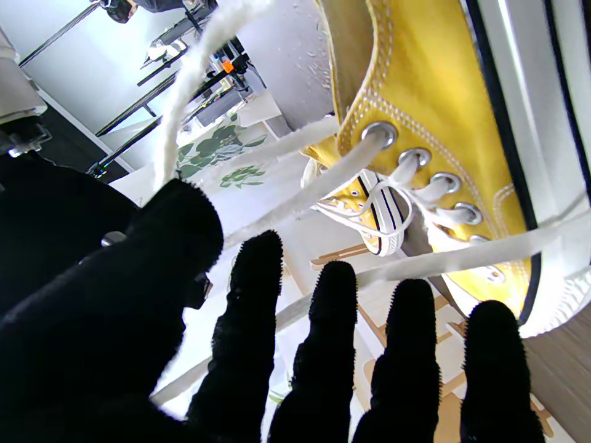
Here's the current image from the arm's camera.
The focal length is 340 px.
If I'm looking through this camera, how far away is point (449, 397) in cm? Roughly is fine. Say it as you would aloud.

thirty-five centimetres

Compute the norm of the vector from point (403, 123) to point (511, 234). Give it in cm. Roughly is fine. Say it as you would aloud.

six centimetres

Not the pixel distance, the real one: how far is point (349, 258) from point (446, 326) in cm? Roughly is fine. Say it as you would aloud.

eighteen centimetres

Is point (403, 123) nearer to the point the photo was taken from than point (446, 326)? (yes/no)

yes

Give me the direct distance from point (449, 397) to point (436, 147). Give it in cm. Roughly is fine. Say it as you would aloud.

thirty-four centimetres

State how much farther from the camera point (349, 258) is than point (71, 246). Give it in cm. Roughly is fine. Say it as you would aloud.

thirty-eight centimetres

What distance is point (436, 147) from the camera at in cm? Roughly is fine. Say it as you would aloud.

eleven centimetres

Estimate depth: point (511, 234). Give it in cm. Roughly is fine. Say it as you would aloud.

twelve centimetres

